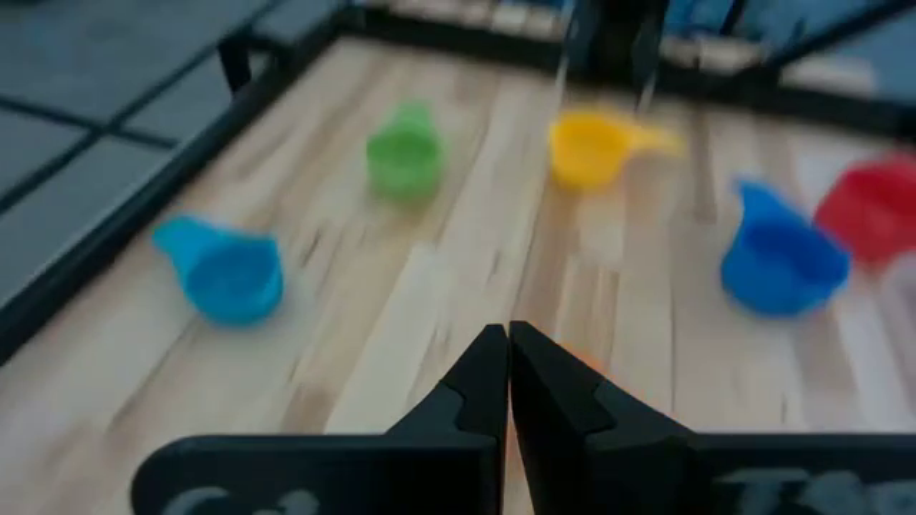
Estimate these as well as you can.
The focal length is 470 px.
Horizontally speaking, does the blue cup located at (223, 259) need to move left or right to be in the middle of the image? right
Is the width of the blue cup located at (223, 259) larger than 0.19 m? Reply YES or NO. NO
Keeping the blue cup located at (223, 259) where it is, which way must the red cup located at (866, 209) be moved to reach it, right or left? left
